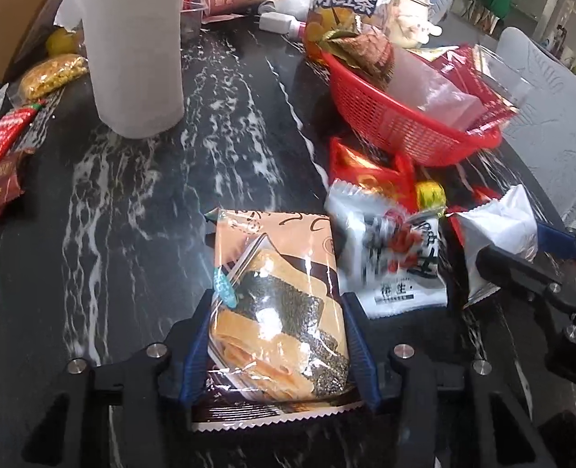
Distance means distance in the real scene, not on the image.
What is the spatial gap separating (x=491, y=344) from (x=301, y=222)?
0.150 meters

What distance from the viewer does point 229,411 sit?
3.22 inches

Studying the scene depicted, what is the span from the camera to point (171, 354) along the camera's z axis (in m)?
0.074

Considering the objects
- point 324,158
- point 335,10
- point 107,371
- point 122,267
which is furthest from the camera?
point 335,10

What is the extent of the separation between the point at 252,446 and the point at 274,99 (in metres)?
0.251

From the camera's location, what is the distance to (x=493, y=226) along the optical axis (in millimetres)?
118

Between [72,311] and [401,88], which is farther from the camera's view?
[401,88]

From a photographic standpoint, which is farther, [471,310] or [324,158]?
[324,158]

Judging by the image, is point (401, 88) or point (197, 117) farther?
point (197, 117)

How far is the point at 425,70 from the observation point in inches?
5.72

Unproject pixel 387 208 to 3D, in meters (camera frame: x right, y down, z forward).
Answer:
(0.050, -0.012, 0.134)

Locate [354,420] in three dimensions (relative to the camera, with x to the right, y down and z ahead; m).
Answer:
(0.032, 0.086, 0.106)

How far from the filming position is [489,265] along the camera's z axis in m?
0.115

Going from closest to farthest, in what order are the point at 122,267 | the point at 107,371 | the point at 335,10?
the point at 107,371
the point at 122,267
the point at 335,10

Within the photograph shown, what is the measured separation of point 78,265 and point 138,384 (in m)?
0.096

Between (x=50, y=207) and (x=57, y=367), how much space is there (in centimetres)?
10.2

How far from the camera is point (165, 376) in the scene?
0.221ft

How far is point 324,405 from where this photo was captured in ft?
0.286

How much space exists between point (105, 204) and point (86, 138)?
3.17 inches

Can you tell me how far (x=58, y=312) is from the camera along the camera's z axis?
102mm

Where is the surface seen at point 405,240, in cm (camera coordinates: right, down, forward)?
(5.7, 0.4, 12.8)

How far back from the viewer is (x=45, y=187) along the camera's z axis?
0.138 meters

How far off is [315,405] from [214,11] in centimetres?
53.1
